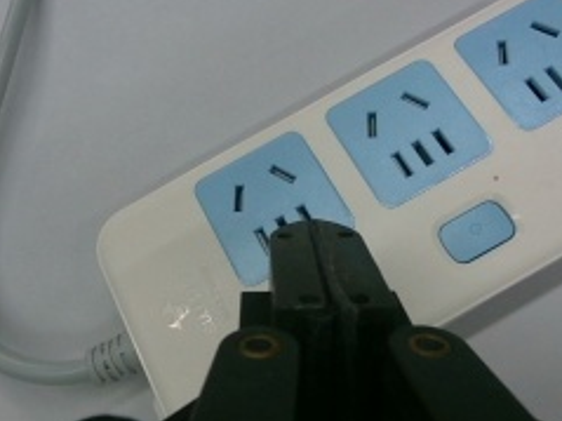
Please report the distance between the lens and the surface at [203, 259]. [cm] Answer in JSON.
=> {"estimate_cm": 13.7}
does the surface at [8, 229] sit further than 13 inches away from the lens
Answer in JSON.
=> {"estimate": false}
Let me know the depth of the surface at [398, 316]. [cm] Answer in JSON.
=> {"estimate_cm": 7.7}
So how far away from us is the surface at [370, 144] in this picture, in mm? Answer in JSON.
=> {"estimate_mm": 141}
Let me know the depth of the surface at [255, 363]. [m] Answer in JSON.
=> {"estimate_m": 0.066}
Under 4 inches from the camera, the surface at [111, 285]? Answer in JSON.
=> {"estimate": false}
